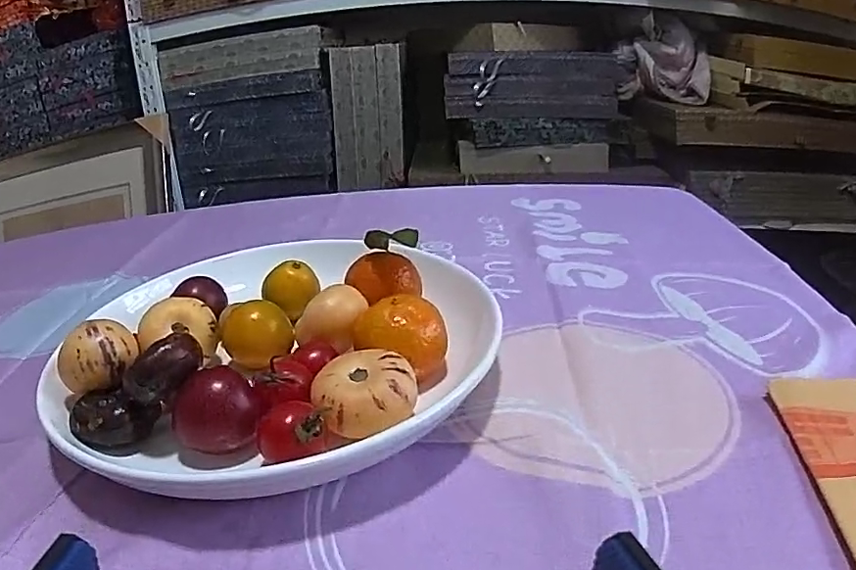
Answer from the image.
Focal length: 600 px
If the striped cream fruit at <364, 395> rolls and bumps the dark purple fruit at <114, 418>, does the dark purple fruit at <114, 418> get pushed left or right as the camera sees it?
(A) right
(B) left
B
Which of the two gets the smaller horizontal pixel coordinate, the red plum or the striped cream fruit at <364, 395>?
(A) the red plum
(B) the striped cream fruit
A
Would a person facing the camera need to reach to their right to get the red plum?
(A) yes
(B) no
A
